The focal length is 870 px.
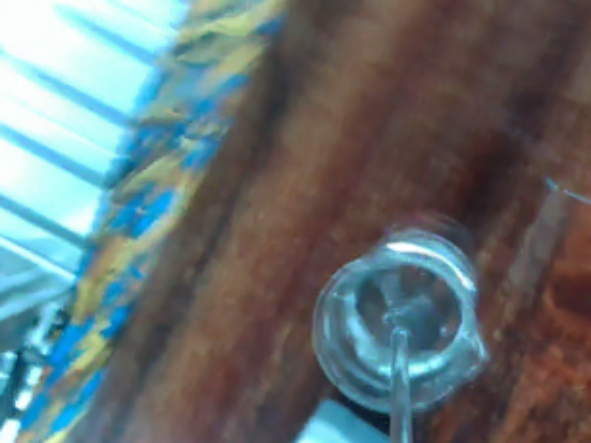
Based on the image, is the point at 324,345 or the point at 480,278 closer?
the point at 324,345

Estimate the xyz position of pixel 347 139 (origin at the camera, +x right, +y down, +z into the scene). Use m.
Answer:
(0.031, -0.049, 0.517)

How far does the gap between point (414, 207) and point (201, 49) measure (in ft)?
0.513

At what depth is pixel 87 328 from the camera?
55.0cm

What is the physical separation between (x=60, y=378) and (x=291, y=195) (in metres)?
0.185

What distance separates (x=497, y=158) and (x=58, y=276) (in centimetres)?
27.6

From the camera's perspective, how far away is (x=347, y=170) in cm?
51.9

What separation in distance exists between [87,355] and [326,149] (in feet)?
0.644

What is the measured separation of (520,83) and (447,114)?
1.79 inches

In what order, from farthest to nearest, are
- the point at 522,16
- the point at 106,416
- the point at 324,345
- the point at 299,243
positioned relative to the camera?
the point at 106,416 > the point at 299,243 > the point at 522,16 > the point at 324,345

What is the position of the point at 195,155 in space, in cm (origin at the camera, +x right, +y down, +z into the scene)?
(-5.9, -4.0, 53.7)

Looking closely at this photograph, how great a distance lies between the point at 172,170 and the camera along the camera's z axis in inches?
21.29

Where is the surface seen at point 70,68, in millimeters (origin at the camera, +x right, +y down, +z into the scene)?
(-133, -91, 546)

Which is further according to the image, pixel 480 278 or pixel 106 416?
pixel 106 416

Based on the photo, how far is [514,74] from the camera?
492 millimetres

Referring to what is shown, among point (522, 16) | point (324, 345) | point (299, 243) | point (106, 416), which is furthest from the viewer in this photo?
point (106, 416)

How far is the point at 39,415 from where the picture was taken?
0.571 meters

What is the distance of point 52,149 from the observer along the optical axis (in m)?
0.556

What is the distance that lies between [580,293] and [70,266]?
1.022 feet

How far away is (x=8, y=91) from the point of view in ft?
1.824

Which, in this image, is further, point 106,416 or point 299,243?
point 106,416

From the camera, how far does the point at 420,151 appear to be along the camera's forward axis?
0.509 m

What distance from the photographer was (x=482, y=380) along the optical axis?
1.698 feet
